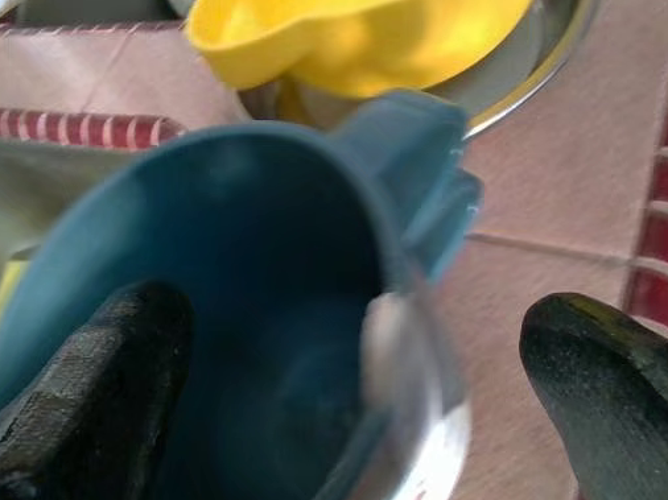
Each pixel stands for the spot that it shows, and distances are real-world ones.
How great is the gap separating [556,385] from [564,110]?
0.129 metres

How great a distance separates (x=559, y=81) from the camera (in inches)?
7.67

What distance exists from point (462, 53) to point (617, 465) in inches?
5.17

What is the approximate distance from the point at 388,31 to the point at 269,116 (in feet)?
0.235

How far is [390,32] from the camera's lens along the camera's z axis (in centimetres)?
15.5

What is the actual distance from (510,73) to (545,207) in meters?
0.047

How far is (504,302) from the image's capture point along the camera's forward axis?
0.165 meters

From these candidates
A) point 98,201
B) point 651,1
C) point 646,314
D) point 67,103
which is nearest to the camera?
point 98,201

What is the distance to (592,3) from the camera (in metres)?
0.172

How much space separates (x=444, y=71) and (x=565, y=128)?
49 mm

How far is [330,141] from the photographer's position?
3.59 inches

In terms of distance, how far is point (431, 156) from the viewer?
11.0 centimetres

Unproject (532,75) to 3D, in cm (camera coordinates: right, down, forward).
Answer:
(6.1, -5.4, 16.7)

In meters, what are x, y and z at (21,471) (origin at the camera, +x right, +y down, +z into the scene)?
(-0.031, 0.022, 0.052)

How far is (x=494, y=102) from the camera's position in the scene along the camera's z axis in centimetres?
18.0

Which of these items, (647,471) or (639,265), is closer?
(647,471)

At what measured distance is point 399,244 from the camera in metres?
0.077

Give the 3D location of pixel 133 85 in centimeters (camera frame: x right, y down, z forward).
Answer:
(-11.1, -9.1, 29.4)

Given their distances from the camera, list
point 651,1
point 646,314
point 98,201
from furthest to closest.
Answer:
point 651,1, point 646,314, point 98,201

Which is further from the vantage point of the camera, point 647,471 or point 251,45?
point 251,45

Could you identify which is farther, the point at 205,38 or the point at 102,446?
the point at 205,38

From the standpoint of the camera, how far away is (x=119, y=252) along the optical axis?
4.56 inches
